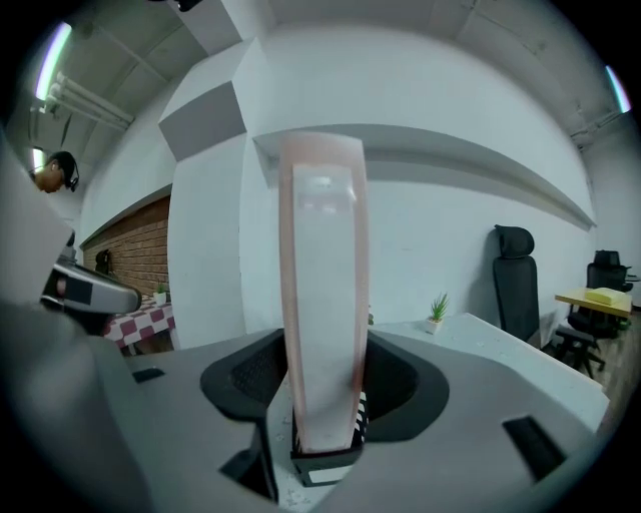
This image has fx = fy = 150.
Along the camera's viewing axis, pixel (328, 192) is 0.07 meters out.
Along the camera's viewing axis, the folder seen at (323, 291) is 0.07 meters out.
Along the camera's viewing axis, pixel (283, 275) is 0.07 meters out.
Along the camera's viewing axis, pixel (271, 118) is 0.45 meters out.
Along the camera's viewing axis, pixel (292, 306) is 0.07 meters out.
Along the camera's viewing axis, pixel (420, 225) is 0.56 meters out.
